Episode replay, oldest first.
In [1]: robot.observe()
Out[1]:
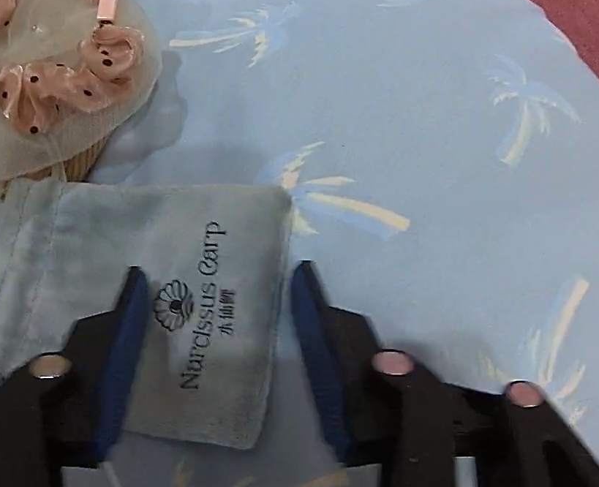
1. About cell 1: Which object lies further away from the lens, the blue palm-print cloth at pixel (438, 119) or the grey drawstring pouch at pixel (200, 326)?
I think the blue palm-print cloth.
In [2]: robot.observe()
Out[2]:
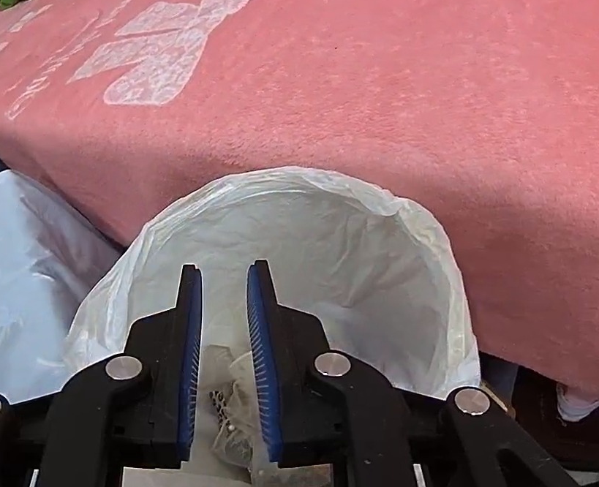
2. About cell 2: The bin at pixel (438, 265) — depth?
About 25 cm from the camera.
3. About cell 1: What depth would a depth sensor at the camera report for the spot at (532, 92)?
That's 16 cm.
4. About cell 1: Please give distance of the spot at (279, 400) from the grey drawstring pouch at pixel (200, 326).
Roughly 3 cm.
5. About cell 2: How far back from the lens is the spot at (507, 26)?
Depth: 30 cm.
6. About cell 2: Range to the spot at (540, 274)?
Depth: 27 cm.
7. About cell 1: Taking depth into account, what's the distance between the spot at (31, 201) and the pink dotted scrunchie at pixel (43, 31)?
Close to 6 cm.
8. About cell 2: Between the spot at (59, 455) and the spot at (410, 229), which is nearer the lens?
Closer: the spot at (59, 455)
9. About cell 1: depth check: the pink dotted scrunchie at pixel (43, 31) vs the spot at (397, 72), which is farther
The spot at (397, 72).
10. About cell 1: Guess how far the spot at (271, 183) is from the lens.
The depth is 14 cm.
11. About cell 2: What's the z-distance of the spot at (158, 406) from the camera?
The depth is 8 cm.
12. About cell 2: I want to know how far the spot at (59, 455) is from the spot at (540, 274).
~29 cm
